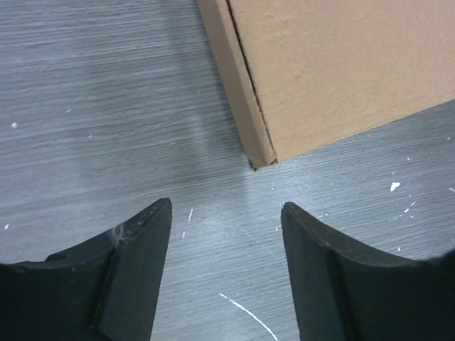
In the direction the fingers point, how far is the paper box seen at (341, 70) ahead of the jaws?
6.6 centimeters more.
The paper box seen at (341, 70) - right of the hand or not? Yes or no?
yes
